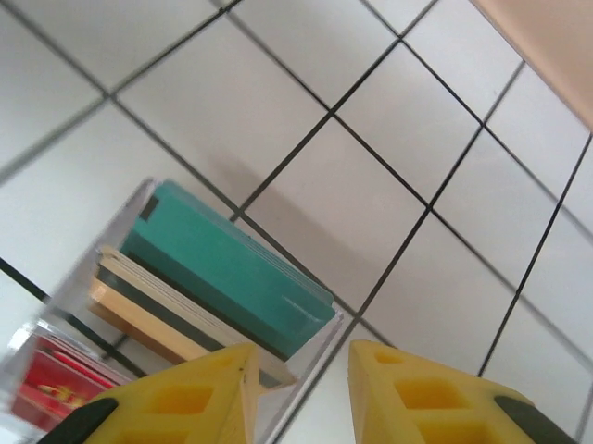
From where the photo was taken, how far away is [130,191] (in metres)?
0.202

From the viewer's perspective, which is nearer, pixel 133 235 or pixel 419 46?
pixel 133 235

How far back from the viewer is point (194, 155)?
218 millimetres

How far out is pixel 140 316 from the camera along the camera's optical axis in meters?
0.147

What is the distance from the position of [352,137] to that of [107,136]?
0.513ft

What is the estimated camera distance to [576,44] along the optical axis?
33.4 centimetres

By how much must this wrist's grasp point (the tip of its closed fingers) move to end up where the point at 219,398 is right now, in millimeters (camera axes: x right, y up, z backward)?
(-16, 4, 29)

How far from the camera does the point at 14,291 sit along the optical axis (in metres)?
0.175

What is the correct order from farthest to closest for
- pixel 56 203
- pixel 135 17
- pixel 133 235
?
pixel 135 17, pixel 56 203, pixel 133 235

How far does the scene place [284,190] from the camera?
0.766ft

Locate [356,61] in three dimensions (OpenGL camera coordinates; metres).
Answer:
(0.045, 0.124, -0.274)

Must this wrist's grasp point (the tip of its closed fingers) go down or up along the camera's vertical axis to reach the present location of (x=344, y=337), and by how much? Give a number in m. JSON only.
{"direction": "down", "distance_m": 0.035}

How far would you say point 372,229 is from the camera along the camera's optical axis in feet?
0.817

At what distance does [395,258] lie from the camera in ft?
0.821

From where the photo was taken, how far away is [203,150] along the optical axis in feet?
0.724

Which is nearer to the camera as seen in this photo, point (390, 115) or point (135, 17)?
point (135, 17)

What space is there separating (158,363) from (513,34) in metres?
0.403

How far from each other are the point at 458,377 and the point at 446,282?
0.677 ft

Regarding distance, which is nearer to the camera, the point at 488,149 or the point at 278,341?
the point at 278,341

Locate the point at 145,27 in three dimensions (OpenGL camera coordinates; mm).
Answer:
(-93, 123, -224)

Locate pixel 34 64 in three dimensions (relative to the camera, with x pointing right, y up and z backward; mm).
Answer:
(-143, 89, -199)

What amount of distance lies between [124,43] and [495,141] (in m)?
0.288

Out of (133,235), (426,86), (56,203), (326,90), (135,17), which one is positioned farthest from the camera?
(426,86)

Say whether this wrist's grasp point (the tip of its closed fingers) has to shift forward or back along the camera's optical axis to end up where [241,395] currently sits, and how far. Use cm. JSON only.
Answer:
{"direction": "back", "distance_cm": 2.3}

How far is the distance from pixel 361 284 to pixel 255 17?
0.646 feet

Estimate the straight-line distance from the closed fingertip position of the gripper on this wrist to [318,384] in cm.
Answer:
13.6

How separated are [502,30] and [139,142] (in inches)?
13.37
